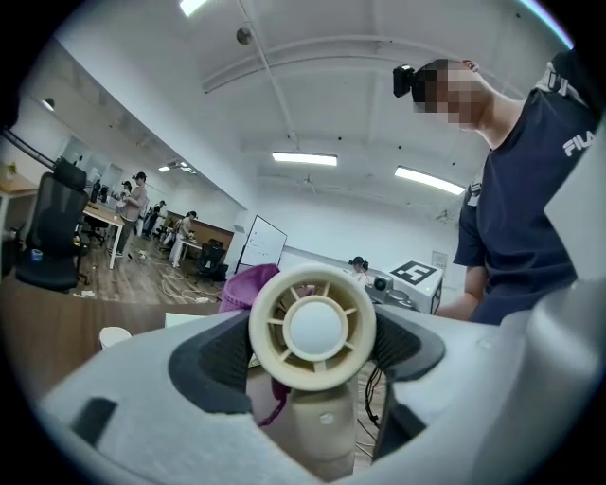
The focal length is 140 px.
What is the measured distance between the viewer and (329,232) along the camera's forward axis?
3327 millimetres

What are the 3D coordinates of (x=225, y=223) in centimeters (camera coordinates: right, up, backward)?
(-236.7, 47.1, -378.3)

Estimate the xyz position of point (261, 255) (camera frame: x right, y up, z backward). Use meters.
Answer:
(-0.922, -0.320, -2.775)

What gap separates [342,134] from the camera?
2.189m

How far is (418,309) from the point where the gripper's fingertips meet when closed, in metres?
0.138

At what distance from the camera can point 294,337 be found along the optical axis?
7.7 cm

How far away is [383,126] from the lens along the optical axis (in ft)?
5.836

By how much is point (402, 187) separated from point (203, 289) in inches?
186.22

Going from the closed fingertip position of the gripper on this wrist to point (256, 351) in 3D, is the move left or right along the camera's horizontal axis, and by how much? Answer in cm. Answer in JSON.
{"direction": "left", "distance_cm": 4.0}

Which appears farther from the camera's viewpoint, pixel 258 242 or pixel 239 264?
pixel 258 242

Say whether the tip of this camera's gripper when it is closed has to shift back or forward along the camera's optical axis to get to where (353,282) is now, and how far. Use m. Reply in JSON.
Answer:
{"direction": "back", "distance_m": 0.019}

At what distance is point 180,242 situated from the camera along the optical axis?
113.30 inches

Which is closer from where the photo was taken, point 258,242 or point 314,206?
point 258,242

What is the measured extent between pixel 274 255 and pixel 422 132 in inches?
144.25

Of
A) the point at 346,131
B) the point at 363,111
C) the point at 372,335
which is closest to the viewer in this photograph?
the point at 372,335

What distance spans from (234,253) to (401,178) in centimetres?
436.7

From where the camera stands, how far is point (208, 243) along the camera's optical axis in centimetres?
259.2

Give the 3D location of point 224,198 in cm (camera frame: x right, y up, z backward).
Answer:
(-254.6, 125.8, -394.3)

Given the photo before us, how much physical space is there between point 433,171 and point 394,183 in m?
0.849

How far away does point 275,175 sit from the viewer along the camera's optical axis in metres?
3.607

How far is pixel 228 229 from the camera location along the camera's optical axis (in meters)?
3.714

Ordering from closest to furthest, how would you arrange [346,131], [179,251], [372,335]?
[372,335], [346,131], [179,251]

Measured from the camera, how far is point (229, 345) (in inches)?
2.62

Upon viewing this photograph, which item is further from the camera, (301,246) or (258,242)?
(301,246)

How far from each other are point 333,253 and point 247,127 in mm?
3410

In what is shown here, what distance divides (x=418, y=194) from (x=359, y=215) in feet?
4.914

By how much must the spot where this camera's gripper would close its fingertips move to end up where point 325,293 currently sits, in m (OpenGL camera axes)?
(0.003, 0.018, 0.020)
